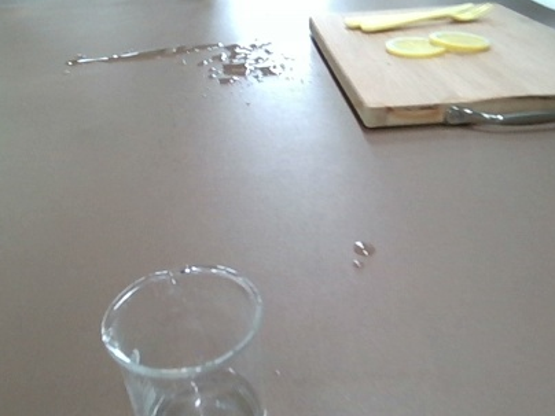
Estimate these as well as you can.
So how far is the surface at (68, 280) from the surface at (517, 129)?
32.8 cm
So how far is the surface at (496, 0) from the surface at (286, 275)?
68.6 cm
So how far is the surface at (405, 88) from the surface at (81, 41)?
46.9 cm
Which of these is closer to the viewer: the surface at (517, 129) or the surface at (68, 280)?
The surface at (68, 280)
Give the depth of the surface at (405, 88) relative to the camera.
43.5 cm
